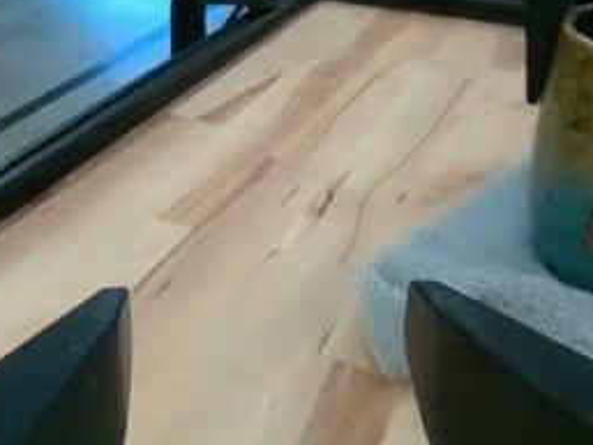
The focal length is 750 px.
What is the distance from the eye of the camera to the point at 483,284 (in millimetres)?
316

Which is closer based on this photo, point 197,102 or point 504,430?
point 504,430

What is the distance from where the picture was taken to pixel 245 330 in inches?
12.94

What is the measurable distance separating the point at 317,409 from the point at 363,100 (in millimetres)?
292

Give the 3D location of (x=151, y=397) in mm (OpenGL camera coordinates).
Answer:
(-58, -69, -292)

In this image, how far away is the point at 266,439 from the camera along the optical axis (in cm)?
28.0

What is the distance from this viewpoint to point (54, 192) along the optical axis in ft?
1.354

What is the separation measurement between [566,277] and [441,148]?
159mm

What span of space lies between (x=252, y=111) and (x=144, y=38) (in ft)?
7.560

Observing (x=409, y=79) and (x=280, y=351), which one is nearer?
(x=280, y=351)

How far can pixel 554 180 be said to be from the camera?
1.074ft

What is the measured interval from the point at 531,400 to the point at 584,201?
259mm

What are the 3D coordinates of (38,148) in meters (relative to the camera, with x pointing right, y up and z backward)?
(-0.154, 0.044, -0.427)

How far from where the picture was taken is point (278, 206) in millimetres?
414

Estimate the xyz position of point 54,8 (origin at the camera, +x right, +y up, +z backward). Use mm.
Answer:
(-986, 873, -2903)

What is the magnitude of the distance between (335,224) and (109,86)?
6.767 ft

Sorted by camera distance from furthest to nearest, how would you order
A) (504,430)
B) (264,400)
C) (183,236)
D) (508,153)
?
1. (508,153)
2. (183,236)
3. (264,400)
4. (504,430)

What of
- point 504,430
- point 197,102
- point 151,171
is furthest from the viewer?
point 197,102

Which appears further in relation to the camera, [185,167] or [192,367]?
[185,167]

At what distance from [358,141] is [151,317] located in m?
0.205

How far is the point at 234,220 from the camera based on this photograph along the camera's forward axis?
40.0 centimetres

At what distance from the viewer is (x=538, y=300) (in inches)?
12.23

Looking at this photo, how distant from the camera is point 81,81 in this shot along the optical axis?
92.18 inches
